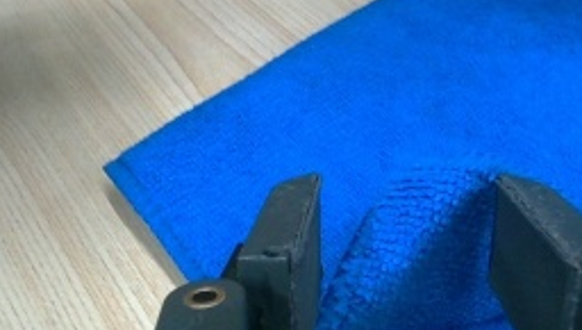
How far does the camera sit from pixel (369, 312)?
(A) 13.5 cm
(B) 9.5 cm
(B) 9.5 cm
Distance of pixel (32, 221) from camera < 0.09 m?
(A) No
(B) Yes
(A) No
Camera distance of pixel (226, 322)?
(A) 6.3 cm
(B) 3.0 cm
(A) 6.3 cm
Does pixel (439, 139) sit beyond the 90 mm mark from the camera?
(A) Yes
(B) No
(A) Yes
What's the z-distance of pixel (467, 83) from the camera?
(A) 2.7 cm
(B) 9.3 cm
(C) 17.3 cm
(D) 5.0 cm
(C) 17.3 cm
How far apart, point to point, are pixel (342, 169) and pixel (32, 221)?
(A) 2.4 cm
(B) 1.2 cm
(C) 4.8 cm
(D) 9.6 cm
(D) 9.6 cm
